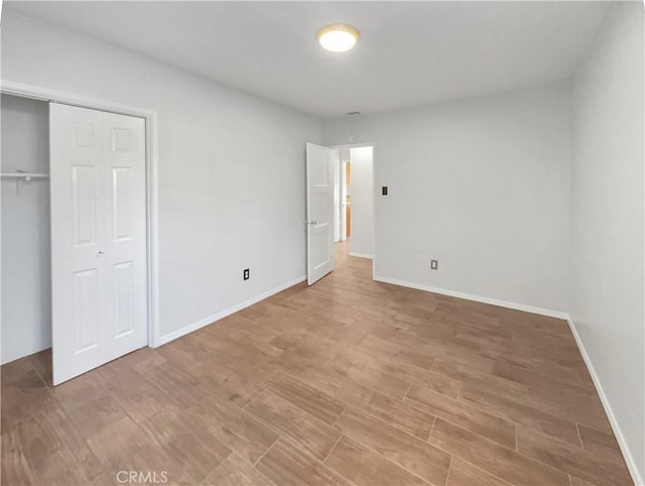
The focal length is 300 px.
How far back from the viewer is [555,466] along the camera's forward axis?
1481mm

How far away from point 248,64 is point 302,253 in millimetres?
2590

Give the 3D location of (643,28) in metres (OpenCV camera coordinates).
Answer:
(1.49, -1.00, 1.40)

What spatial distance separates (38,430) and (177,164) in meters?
2.04

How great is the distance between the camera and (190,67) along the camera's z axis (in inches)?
104

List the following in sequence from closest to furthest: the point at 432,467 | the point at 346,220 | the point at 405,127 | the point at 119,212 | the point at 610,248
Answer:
the point at 432,467, the point at 610,248, the point at 119,212, the point at 405,127, the point at 346,220

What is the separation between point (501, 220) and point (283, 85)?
2874 mm

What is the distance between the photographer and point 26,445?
1.61 m

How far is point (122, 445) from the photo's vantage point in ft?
5.33

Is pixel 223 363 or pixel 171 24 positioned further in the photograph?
pixel 223 363

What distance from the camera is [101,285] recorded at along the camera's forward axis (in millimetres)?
2318

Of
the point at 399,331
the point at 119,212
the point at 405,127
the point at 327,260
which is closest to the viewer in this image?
the point at 119,212

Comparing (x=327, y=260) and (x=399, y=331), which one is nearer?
(x=399, y=331)

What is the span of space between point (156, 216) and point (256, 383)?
160 cm

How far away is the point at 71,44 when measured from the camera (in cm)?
204

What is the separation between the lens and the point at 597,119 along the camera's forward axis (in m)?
2.13

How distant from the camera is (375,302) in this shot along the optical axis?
3701 millimetres

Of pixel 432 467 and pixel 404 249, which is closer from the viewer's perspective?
pixel 432 467

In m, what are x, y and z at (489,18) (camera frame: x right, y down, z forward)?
(1.07, -1.43, 1.92)

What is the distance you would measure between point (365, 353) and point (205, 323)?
164 cm

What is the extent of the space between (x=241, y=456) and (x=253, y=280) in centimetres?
222

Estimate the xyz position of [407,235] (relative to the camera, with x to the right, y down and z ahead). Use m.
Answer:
(1.20, -0.11, 4.24)

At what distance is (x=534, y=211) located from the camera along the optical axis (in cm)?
330
